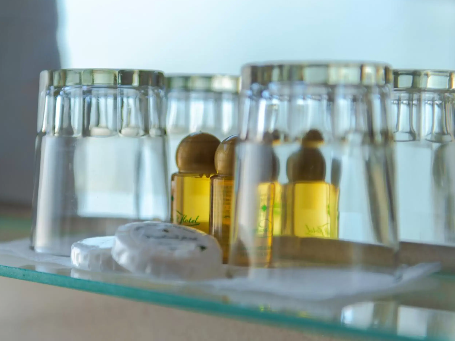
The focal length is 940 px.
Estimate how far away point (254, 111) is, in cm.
41.6
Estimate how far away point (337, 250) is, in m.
0.407
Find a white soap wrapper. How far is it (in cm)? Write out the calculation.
Location: (167, 252)
Edges: (115, 242), (221, 260)
Span in pixels = sqrt((221 - 115)^2 + (260 - 242)^2) = 108 px
Physical span: about 4.8 cm
Depth = focal length * physical span / span in pixels = 940 * 4.8 / 108 = 41.8 cm
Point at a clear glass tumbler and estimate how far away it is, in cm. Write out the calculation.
Location: (315, 168)
Edges: (314, 266), (317, 64)
Span in pixels = sqrt((317 - 314)^2 + (266 - 64)^2) = 202 px
Physical span: about 8.8 cm
Depth = focal length * physical span / span in pixels = 940 * 8.8 / 202 = 41.0 cm
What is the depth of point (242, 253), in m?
0.415
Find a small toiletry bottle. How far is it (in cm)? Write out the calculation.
Location: (259, 210)
Edges: (250, 266), (271, 133)
Span in pixels = sqrt((271 - 250)^2 + (266 - 133)^2) = 135 px
Physical span: about 5.9 cm
Depth = focal length * physical span / span in pixels = 940 * 5.9 / 135 = 41.1 cm
